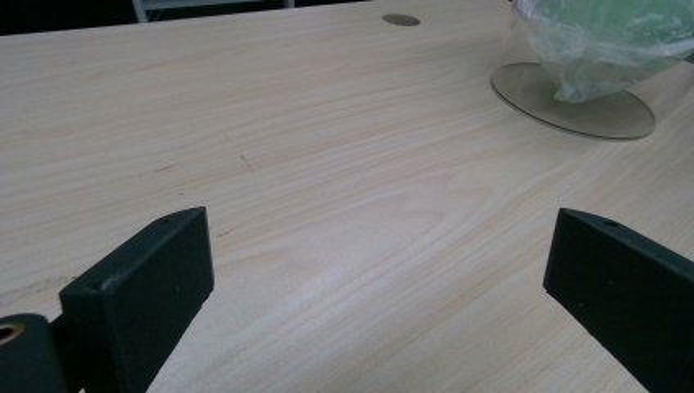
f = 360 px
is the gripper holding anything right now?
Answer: No, the jaws are open with nothing between them.
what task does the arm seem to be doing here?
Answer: unclear, maybe approaching the plastic-wrapped item
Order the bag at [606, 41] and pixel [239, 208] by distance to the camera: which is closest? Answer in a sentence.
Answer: It looks like pixel [239, 208] is nearer.
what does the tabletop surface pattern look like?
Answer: It has a pale wood grain with a few small dark scuff marks.
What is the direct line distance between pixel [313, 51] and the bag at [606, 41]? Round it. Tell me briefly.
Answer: About 0.24 metres.
